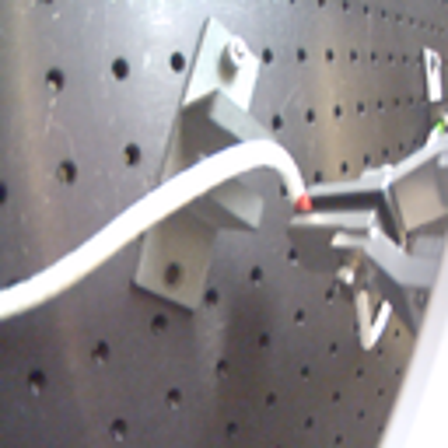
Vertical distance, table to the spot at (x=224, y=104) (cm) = 2.8
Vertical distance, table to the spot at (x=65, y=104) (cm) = 0.0
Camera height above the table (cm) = 12.7
